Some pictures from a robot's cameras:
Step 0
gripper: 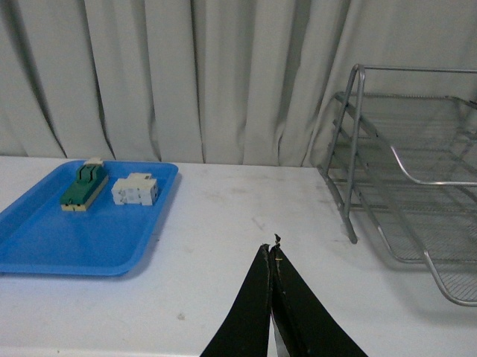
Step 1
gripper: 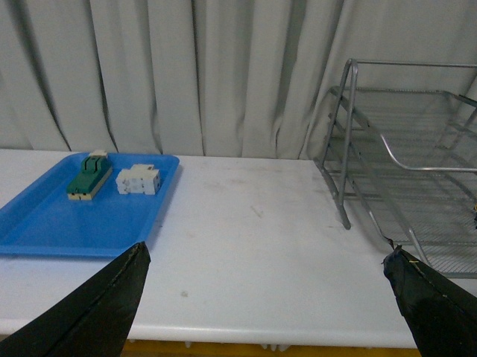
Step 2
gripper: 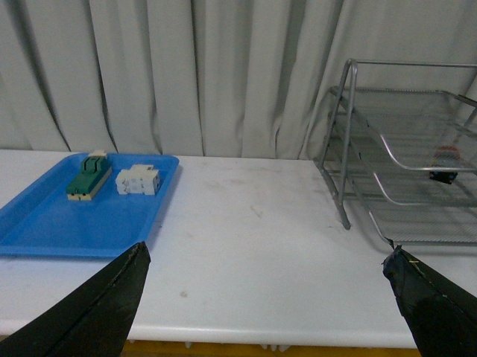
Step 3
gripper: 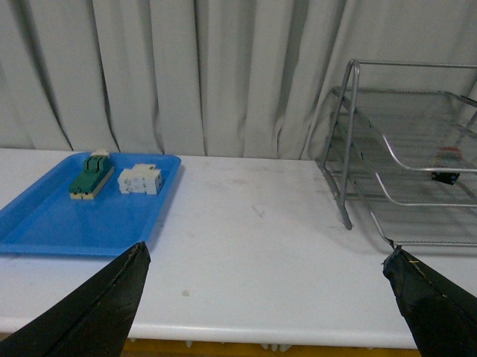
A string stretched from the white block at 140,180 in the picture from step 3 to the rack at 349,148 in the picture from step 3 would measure 39.9 cm.
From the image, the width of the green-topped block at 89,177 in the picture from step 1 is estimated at 5.4 cm.
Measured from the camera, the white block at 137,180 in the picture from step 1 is 58.4 cm away.
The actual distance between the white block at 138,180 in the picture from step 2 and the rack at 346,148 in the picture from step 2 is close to 39.6 cm.
